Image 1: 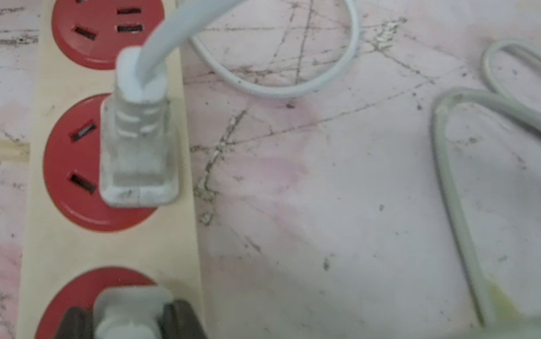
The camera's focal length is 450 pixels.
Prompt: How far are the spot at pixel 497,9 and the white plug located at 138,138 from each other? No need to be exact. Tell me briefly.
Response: Around 6 in.

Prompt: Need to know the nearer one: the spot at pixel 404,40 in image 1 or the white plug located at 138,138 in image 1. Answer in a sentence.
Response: The white plug located at 138,138 in image 1 is nearer.

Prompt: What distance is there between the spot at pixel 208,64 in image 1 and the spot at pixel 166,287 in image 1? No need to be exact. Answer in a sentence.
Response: They're about 3 in apart.

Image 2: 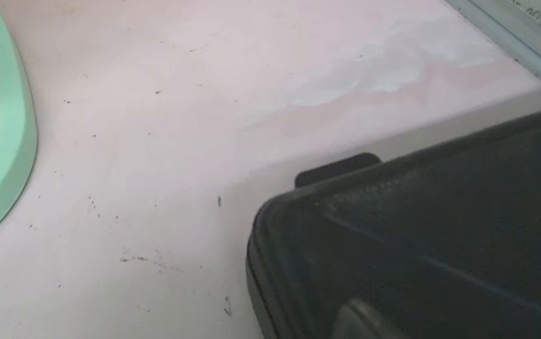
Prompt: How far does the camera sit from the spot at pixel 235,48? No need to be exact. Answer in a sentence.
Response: I'd say 11 in.

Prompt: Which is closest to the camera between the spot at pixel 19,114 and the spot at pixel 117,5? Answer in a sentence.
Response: That's the spot at pixel 19,114.

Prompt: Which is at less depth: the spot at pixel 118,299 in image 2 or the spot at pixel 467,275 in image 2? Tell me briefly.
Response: the spot at pixel 467,275 in image 2

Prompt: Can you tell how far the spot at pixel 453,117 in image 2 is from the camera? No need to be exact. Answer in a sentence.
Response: The depth is 10 in.

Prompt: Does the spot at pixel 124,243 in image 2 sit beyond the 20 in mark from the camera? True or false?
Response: False

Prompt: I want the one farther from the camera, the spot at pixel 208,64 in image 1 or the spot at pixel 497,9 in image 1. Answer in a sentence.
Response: The more distant is the spot at pixel 497,9 in image 1.

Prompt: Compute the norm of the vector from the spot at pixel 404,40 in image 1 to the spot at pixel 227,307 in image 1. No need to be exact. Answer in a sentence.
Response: My estimate is 4 in.

